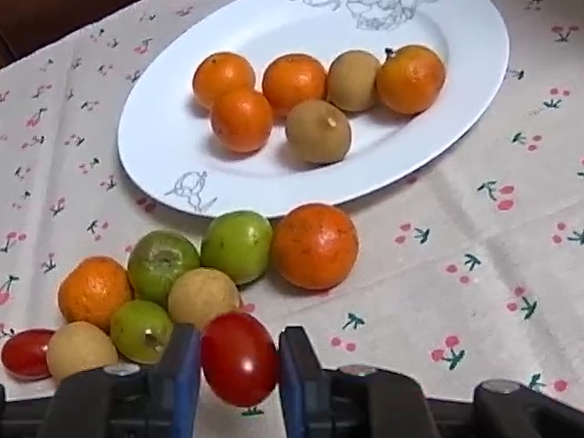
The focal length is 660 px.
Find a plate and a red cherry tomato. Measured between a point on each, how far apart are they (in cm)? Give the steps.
Plate: at (466, 25), depth ≈ 30.9 cm
Red cherry tomato: at (238, 357), depth ≈ 14.0 cm
Gap across the image ≈ 16.4 cm
Depth gap = 30.9 - 14.0 = 16.9 cm
Straight-line distance = √(gap across the image² + depth gap²) = √(16.4² + 16.9²) = 23.5 cm
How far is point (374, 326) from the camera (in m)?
0.22
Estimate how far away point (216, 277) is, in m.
0.23
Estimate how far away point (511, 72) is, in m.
0.29
